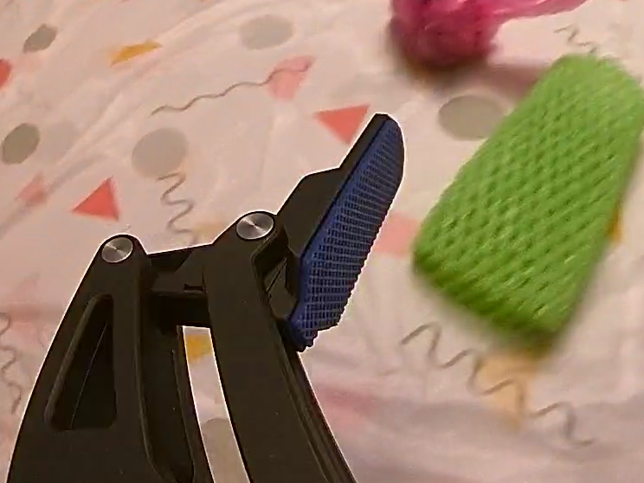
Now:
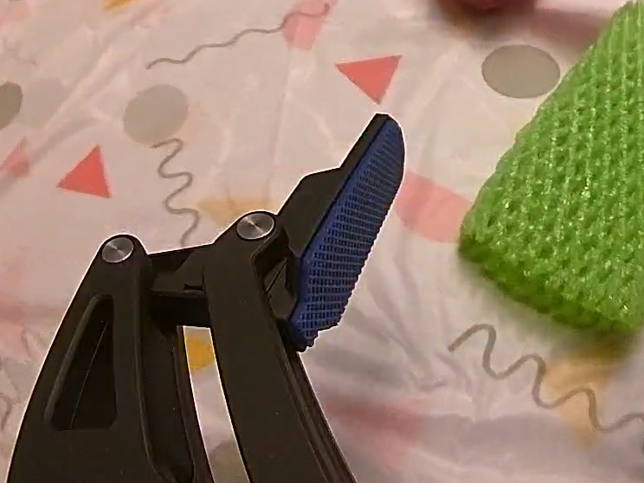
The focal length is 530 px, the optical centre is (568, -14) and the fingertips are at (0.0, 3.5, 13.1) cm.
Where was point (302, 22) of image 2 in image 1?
[285, 77]
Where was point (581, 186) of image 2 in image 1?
[508, 208]
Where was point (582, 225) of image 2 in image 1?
[508, 239]
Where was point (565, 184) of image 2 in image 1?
[495, 207]
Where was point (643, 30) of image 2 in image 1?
[571, 80]
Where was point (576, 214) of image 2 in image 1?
[502, 230]
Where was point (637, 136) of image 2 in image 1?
[559, 167]
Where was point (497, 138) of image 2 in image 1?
[448, 173]
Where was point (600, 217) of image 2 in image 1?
[522, 233]
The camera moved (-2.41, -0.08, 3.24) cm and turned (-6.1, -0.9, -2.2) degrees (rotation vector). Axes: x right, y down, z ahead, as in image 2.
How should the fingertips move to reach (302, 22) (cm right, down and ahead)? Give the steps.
Same point in image 1: (285, 77)
Lens distortion: too large to triangulate
Estimated depth ≈ 21.4 cm
Right of the camera ≈ -11.8 cm
Down from the camera ≈ 1.6 cm
From the fingertips = (right, down, depth) − fingertips = (-11.8, 1.6, 21.4) − (0.0, 3.5, 13.1) = (-11.8, -1.9, 8.3) cm
If I closed now, would that point be between the fingertips? no
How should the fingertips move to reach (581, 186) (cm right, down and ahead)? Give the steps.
Same point in image 1: (508, 208)
Lens distortion: too large to triangulate
Estimated depth ≈ 14.6 cm
Right of the camera ≈ 0.4 cm
Down from the camera ≈ 5.8 cm
From the fingertips = (right, down, depth) − fingertips = (0.4, 5.8, 14.6) − (0.0, 3.5, 13.1) = (0.4, 2.3, 1.5) cm
If I closed now, would that point be between the fingertips? no
